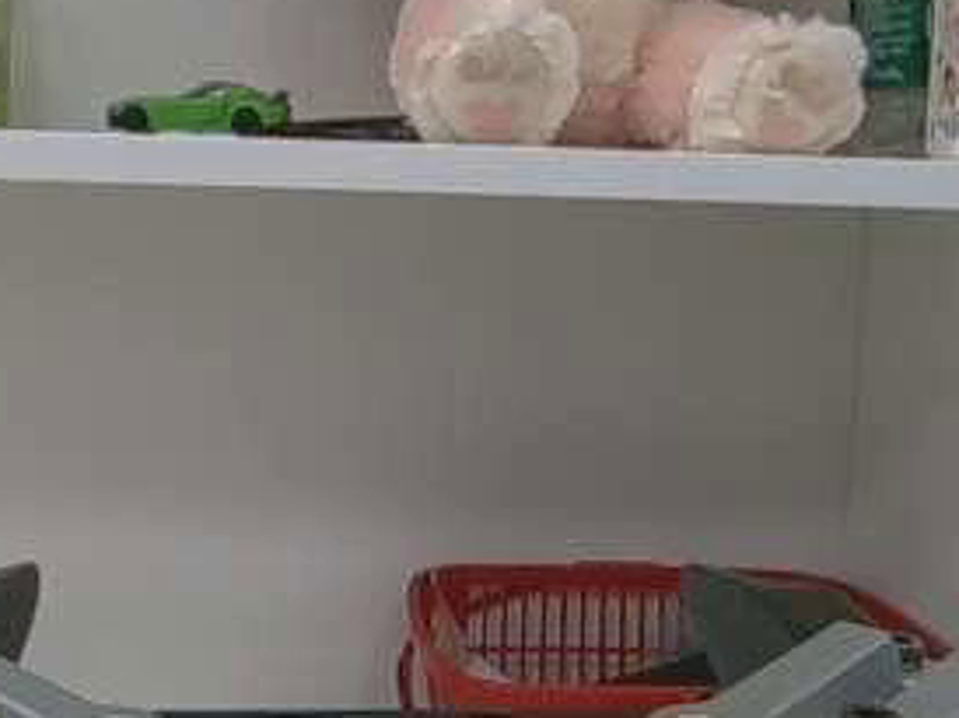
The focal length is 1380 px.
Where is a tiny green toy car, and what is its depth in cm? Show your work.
Position in the image: (222, 106)
Opposite edges: (113, 104), (288, 110)
Span in the image = √((288 - 113)² + (110 - 104)²) = 175 px
Actual span ≈ 7.3 cm
Depth = focal length × actual span / span in the image = 1380 × 7.3 / 175 = 57.6 cm
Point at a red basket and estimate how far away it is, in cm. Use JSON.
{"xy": [509, 639], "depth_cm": 75.7}
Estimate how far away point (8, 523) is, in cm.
75.8
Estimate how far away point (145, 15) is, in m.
0.735
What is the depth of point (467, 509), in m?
0.767
